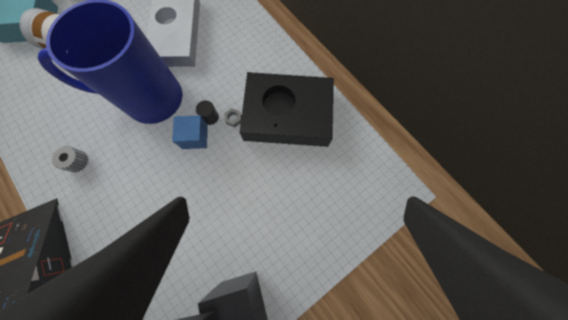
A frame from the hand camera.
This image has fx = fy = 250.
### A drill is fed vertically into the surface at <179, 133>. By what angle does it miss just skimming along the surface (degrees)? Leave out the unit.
90

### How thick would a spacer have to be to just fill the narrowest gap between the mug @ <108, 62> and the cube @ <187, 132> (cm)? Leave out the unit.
2

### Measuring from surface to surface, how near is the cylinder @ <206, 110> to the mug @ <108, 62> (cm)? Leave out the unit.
3

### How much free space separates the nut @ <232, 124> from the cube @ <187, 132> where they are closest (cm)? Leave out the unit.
2

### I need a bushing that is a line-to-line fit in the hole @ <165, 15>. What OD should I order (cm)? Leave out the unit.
3

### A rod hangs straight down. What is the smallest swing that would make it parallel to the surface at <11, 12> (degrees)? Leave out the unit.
90

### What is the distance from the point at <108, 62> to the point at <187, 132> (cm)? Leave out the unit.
9

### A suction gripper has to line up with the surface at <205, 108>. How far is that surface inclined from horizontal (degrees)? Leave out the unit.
0

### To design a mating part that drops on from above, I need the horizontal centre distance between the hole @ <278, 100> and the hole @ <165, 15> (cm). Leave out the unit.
20

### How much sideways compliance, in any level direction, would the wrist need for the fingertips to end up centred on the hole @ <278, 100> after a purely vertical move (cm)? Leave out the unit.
13

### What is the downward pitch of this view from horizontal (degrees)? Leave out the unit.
75

